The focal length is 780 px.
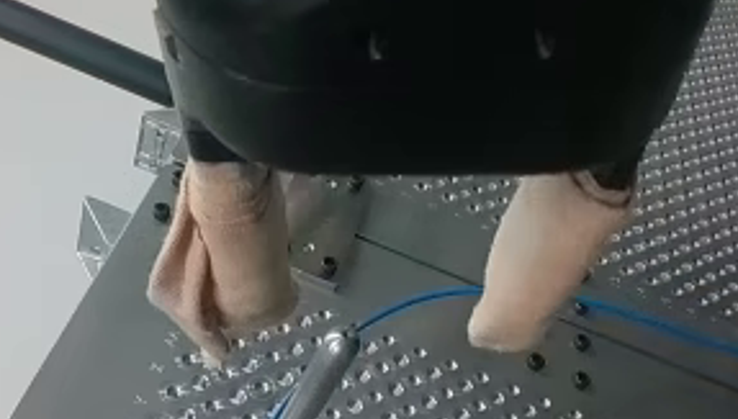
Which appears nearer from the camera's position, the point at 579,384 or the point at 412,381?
the point at 412,381

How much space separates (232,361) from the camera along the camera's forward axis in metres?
0.405

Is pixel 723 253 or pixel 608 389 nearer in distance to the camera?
pixel 608 389

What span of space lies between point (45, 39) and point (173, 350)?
291 mm

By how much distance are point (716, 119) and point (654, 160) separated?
0.128 m

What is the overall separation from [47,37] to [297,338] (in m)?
0.308

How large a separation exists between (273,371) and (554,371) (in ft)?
0.584

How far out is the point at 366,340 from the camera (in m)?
0.444

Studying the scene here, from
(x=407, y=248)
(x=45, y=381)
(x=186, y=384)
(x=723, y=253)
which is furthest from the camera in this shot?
(x=723, y=253)

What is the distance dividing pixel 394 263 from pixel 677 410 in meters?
0.199

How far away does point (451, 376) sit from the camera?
448 mm

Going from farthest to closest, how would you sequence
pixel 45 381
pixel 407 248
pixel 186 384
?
1. pixel 407 248
2. pixel 186 384
3. pixel 45 381

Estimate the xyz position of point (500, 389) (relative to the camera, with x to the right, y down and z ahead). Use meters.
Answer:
(0.077, 0.105, 0.454)

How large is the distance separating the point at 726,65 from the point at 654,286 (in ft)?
1.285

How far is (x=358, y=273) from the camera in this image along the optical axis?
47.5cm

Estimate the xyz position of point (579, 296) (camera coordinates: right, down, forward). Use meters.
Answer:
(0.142, 0.059, 0.529)

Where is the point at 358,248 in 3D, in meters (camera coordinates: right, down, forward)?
(-0.006, 0.024, 0.489)

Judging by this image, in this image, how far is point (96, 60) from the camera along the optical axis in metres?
0.570

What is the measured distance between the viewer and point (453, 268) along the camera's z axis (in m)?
0.507

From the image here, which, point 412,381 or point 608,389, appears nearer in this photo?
point 412,381

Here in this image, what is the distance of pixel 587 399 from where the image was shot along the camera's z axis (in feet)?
1.550

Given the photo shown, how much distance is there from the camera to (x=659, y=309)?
1.804 ft

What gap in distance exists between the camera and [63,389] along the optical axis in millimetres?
363
